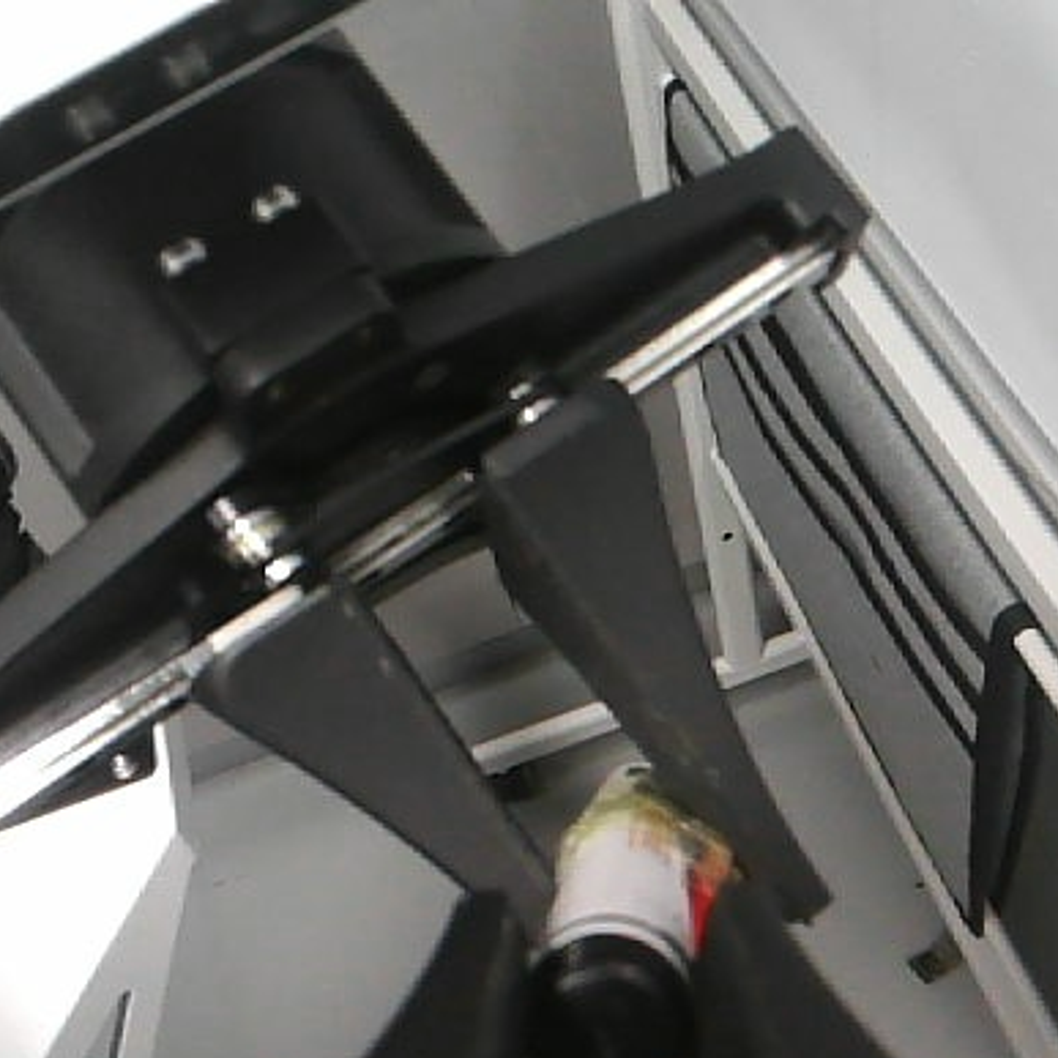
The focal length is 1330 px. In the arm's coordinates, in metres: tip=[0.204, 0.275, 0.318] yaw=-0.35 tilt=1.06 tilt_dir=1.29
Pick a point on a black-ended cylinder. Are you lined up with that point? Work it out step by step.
Black-ended cylinder: pixel (613, 955)
Going straight down, the gripper lands at: (625, 991)
Error right in the image ≈ 0.001 m
Error up in the image ≈ -0.006 m (measured parallel to the ground, though from here the point appears above the landing spot)
Image right, in the arm's axes = (cos(yaw), sin(yaw)) = (cos(-0.35), sin(-0.35)) = (0.939, -0.343)
Image up, in the arm's axes = (-sin(yaw), cos(yaw)) = (0.343, 0.939)
Move = error right × image right + error up × image up = 0.001 × (0.939, -0.343) + (-0.006) × (0.343, 0.939) = (-0.001, -0.006) m
Goal = tip + move = (0.204, 0.275) + (-0.001, -0.006) = (0.203, 0.269) m
Length of the move = √((-0.001)² + (-0.006)²) = 0.006 m
Lined up (within 0.02 m)? 0.006 < 0.02, so yes
